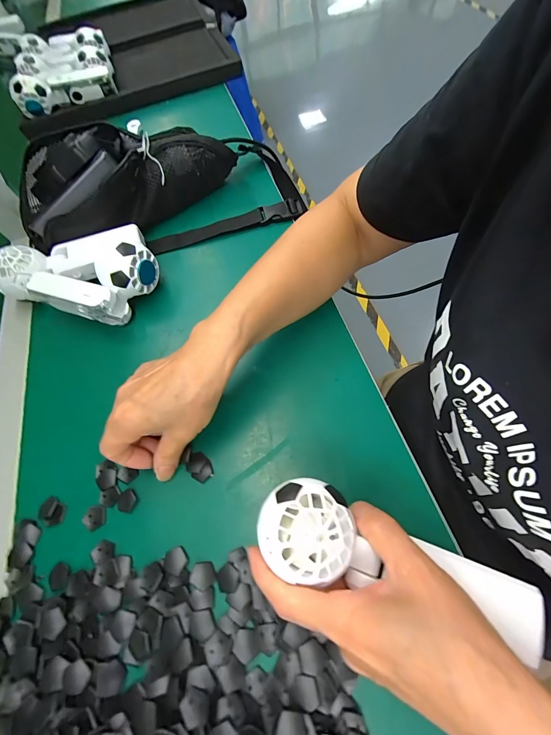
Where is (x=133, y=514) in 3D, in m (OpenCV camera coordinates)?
(-0.122, 0.126, 0.266)

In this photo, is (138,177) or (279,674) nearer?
(279,674)

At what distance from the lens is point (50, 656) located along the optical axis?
0.22m

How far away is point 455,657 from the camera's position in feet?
0.47

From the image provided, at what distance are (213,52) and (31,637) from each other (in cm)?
113.2

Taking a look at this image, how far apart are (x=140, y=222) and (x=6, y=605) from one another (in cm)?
41.8

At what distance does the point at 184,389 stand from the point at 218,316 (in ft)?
0.22

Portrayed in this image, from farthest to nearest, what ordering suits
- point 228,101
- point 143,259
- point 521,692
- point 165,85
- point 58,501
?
point 228,101
point 165,85
point 143,259
point 58,501
point 521,692

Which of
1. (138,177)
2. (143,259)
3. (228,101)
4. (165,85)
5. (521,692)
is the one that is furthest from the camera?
(228,101)

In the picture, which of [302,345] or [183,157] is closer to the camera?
[302,345]

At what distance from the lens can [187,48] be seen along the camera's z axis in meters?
0.74

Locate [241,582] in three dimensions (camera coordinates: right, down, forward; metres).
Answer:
(-0.026, 0.161, 0.233)

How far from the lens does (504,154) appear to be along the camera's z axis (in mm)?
167

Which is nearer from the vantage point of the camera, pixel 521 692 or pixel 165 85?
pixel 521 692

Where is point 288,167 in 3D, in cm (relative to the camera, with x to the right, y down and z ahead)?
(6.9, -106.2, 165.0)

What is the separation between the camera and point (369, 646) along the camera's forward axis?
15.6cm

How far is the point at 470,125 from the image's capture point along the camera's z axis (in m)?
0.17

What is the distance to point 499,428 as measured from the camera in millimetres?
182

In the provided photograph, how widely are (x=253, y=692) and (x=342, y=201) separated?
0.38 meters

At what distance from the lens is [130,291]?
33.8 centimetres

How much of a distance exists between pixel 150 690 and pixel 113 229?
0.43 metres

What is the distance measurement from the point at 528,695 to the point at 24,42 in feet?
3.72

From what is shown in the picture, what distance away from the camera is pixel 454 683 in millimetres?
139
